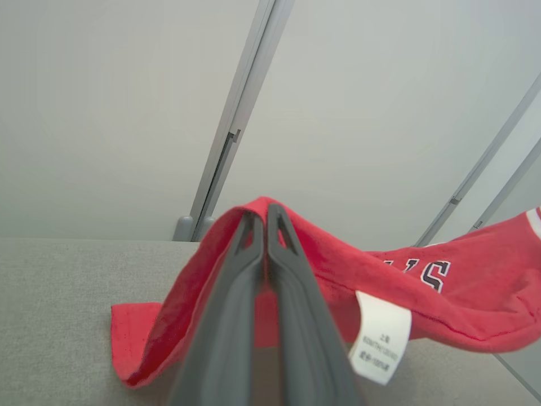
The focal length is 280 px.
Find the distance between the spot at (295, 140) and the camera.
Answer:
approximately 73.6 centimeters
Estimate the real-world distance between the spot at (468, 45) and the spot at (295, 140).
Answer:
approximately 57.8 centimeters
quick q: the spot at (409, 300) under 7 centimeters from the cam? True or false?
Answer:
false
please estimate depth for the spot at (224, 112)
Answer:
approximately 62.6 centimeters
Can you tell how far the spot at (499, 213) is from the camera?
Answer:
approximately 110.1 centimeters
